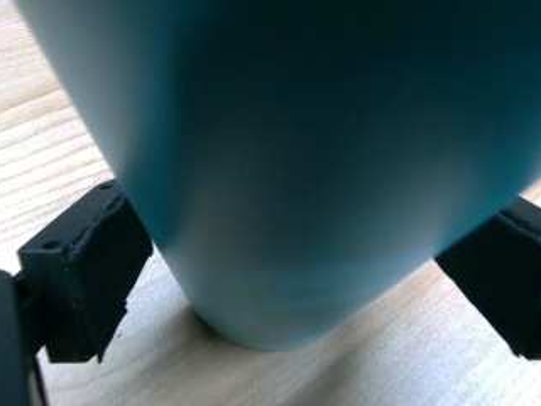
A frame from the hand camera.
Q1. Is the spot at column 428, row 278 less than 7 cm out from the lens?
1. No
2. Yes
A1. 1

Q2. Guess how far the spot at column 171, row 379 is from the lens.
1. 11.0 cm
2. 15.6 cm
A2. 1

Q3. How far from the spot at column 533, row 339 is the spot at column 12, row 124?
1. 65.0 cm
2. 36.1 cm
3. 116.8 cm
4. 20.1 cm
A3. 4

